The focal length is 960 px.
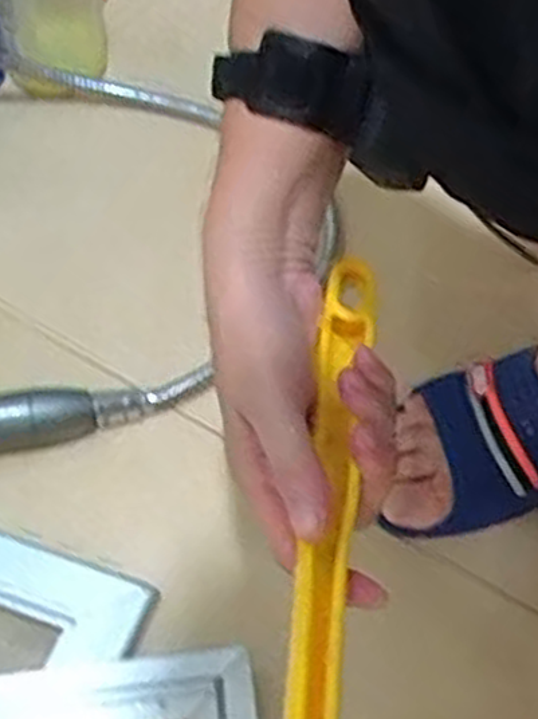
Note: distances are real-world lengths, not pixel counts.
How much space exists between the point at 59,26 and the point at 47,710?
56.1 cm

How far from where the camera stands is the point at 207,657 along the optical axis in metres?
0.528

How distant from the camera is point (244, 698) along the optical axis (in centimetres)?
51.2

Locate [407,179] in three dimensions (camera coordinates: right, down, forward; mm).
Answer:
(61, -79, 421)

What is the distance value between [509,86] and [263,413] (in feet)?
0.554

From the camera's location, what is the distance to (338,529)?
1.285 ft

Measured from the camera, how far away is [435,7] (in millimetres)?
274

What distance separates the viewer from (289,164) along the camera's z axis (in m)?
0.430

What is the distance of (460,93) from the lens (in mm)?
306

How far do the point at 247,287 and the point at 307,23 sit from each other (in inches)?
4.67

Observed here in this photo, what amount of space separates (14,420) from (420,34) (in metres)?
0.406

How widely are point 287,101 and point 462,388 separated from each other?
25.3 centimetres

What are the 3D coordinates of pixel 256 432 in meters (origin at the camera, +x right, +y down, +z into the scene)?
(-0.005, 0.031, 0.399)

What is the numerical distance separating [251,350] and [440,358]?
342 mm

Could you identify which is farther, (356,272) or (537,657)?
(537,657)

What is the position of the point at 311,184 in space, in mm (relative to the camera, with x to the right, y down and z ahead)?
(20, -80, 438)

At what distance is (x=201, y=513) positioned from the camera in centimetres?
62.2

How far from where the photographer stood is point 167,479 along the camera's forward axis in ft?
2.073

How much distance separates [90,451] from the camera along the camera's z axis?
631 millimetres
